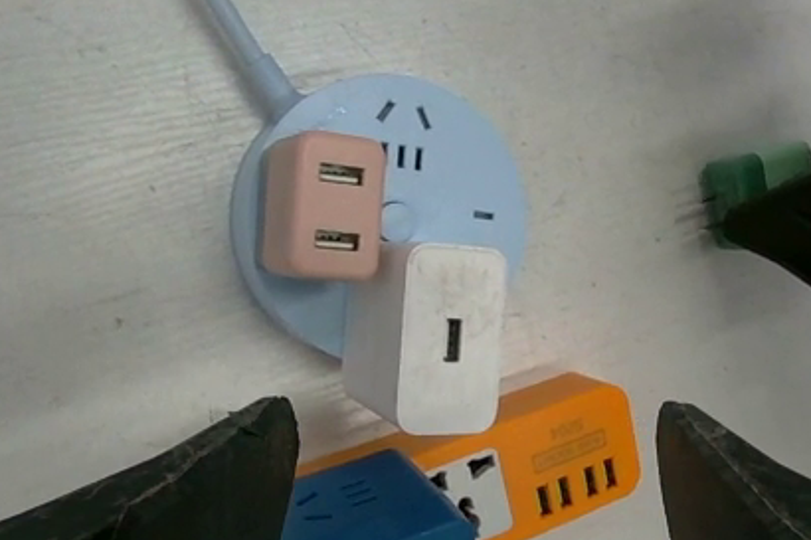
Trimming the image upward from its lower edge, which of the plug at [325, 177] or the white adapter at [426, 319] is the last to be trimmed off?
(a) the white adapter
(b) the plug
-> b
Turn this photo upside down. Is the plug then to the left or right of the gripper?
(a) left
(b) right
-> b
